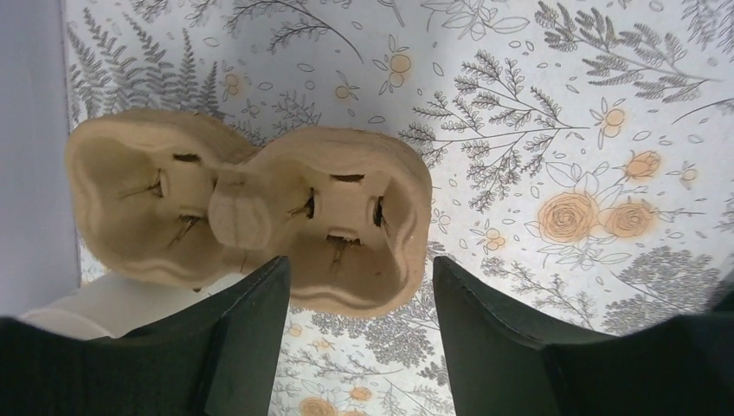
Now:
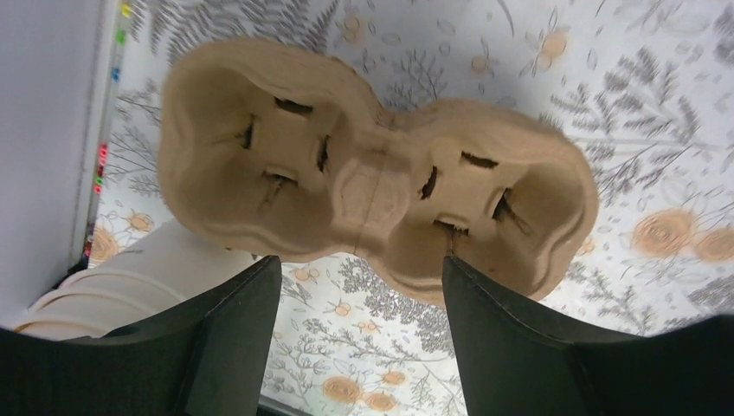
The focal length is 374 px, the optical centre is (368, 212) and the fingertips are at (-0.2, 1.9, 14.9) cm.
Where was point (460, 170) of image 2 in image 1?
[332, 187]
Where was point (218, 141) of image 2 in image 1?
[127, 195]
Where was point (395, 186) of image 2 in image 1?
[251, 210]
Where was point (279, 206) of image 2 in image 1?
[186, 241]
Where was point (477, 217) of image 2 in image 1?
[362, 226]
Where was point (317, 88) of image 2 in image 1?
[173, 141]
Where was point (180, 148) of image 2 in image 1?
[88, 205]
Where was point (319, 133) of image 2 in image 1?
[211, 175]
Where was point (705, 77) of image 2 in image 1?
[547, 65]
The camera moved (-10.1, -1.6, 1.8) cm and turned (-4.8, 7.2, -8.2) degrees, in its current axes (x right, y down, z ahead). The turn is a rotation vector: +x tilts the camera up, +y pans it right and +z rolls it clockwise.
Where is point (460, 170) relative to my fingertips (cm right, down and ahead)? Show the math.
Same point in image 1: (332, 187)
Lens distortion: small
Without the rotation = (332, 187) rotated by (4.8, -7.2, 8.2) degrees = (290, 146)
Disparity in x = 290 - 460 = -170 px
Pixels from centre = 290 - 368 = -78 px
Depth = (focal length * move right - pixels from centre * move ahead) / disparity = (374 * (-10.1) - (-78) * 1.8) / (-170) = (-3777.4 - (-140.4)) / (-170) = -3637 / (-170) = 21.4 cm
Right of the camera = (x - centre x) * depth / focal length = (460 - 368) * 21.4 / 374 = 5.3 cm
Down from the camera = (y - centre y) * depth / focal length = (170 - 212) * 21.4 / 374 = -2.4 cm
Offset = (right, down, depth) - fingertips = (5.3, -2.4, 21.4) - (-0.2, 1.9, 14.9) = (5.5, -4.3, 6.5) cm
Would the fingertips close on that exact spot? no
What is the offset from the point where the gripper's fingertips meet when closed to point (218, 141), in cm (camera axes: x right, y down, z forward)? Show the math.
Same point in image 1: (127, 195)
Lens distortion: small
Without the rotation = (127, 195) rotated by (4.8, -7.2, 8.2) degrees = (59, 119)
Disparity in x = 59 - 218 = -159 px
Pixels from centre = 59 - 368 = -309 px
Depth = (focal length * move right - pixels from centre * move ahead) / disparity = (374 * (-10.1) - (-309) * 1.8) / (-159) = (-3777.4 - (-556.2)) / (-159) = -3221.2 / (-159) = 20.3 cm
Right of the camera = (x - centre x) * depth / focal length = (218 - 368) * 20.3 / 374 = -8.1 cm
Down from the camera = (y - centre y) * depth / focal length = (141 - 212) * 20.3 / 374 = -3.9 cm
Offset = (right, down, depth) - fingertips = (-8.1, -3.9, 20.3) - (-0.2, 1.9, 14.9) = (-7.9, -5.8, 5.4) cm
Would the fingertips close on that exact spot? no
